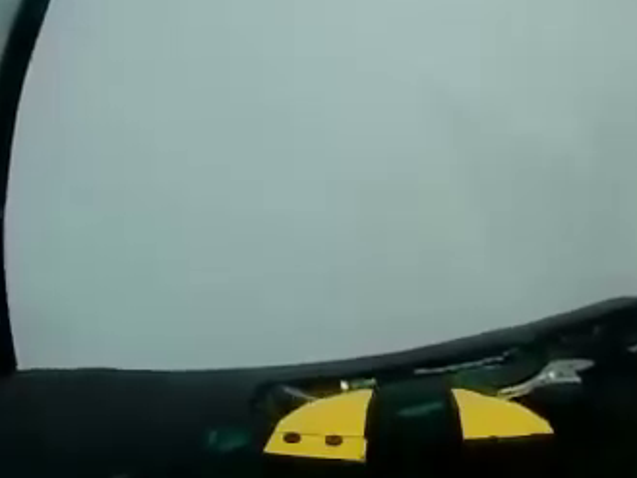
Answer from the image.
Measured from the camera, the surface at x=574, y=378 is 24.7 cm away.
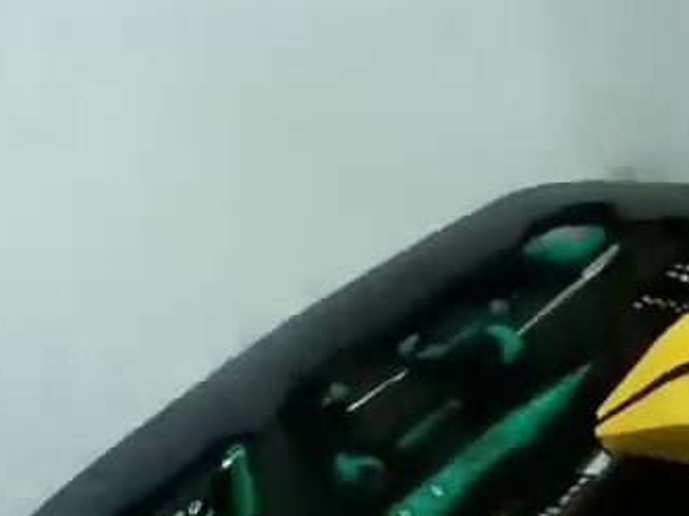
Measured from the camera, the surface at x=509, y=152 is 61.6 cm away.
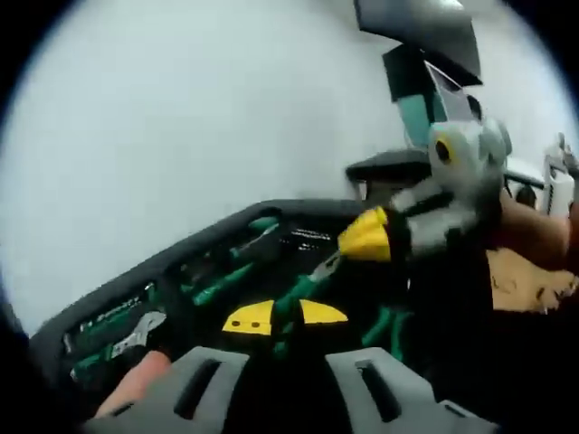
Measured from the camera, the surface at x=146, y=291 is 21.9 cm away.
